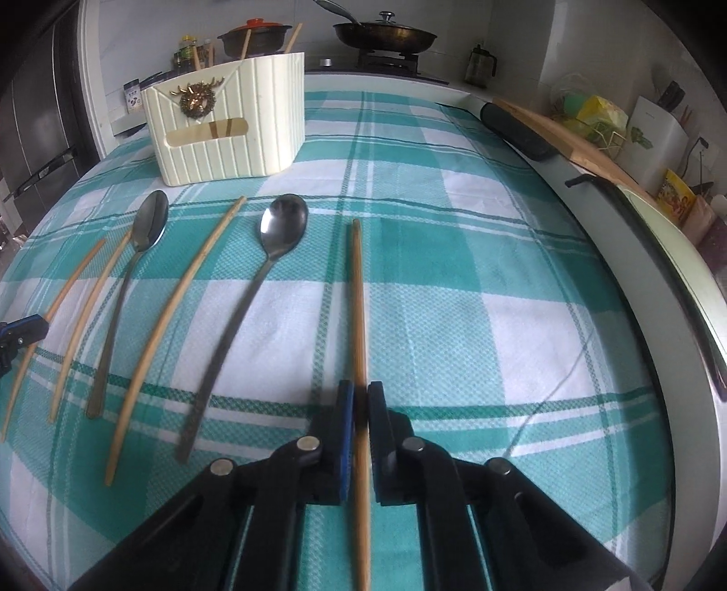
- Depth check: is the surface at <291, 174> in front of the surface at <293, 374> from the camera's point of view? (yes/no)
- no
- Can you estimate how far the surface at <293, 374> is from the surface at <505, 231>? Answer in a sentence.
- Between the surface at <505, 231> and the surface at <293, 374>, the distance is 0.210 metres.
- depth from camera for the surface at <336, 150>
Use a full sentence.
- The camera's distance to the surface at <336, 150> comes out to 0.287 metres.
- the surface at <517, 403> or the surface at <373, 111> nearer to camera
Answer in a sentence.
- The surface at <517, 403> and the surface at <373, 111> differ in depth, and the closer of them is the surface at <517, 403>.
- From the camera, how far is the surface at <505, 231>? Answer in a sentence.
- Measured from the camera, the surface at <505, 231> is 0.216 metres away.
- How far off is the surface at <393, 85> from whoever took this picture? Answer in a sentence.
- The distance from the camera to the surface at <393, 85> is 0.483 metres.
